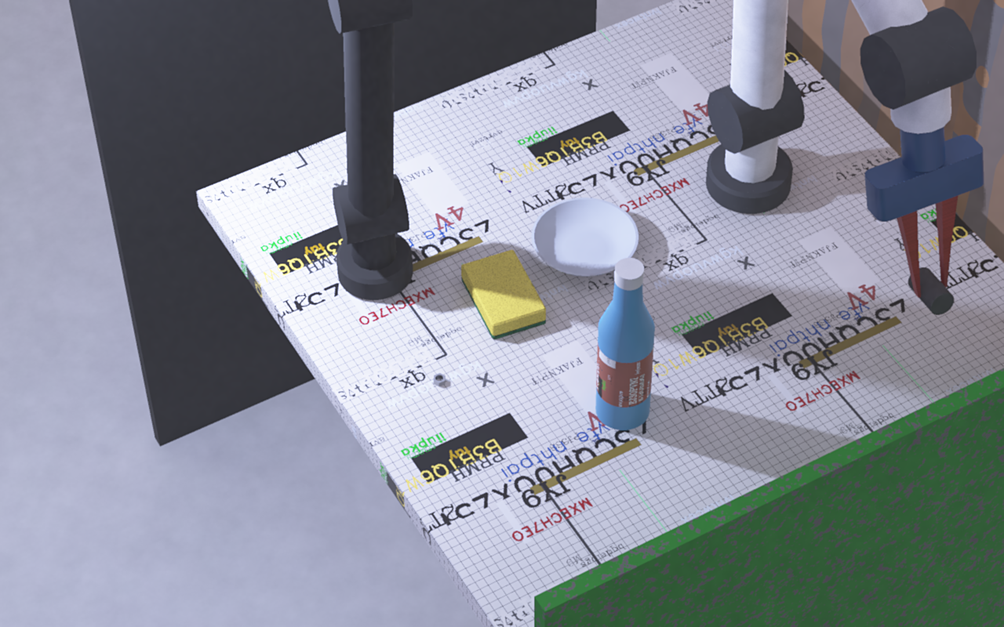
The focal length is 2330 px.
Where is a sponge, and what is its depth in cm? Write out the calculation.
Location: (503, 294)
Edge pixels: (476, 308), (529, 280)
Size in pixels = sqrt((529 - 476)**2 + (308 - 280)**2) = 60 px
Physical size ~ 7.1 cm
Distance = focal length * physical size / size in pixels = 2330 * 7.1 / 60 = 275.7 cm
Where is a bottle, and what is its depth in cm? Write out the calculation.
Location: (625, 352)
Edge pixels: (598, 343), (654, 345)
Size in pixels = sqrt((654 - 598)**2 + (345 - 343)**2) = 56 px
Physical size ~ 5.9 cm
Distance = focal length * physical size / size in pixels = 2330 * 5.9 / 56 = 245.5 cm
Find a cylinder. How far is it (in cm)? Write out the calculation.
Location: (933, 292)
Edge pixels: (920, 279), (947, 310)
Size in pixels = sqrt((947 - 920)**2 + (310 - 279)**2) = 41 px
Physical size ~ 4.4 cm
Distance = focal length * physical size / size in pixels = 2330 * 4.4 / 41 = 250.0 cm
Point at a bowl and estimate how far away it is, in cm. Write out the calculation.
Location: (584, 236)
Edge pixels: (532, 237), (638, 237)
Size in pixels = 638 - 532 = 106 px
Physical size ~ 12.3 cm
Distance = focal length * physical size / size in pixels = 2330 * 12.3 / 106 = 270.4 cm
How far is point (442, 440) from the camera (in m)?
2.545
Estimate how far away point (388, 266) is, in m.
2.666
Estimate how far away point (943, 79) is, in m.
2.267
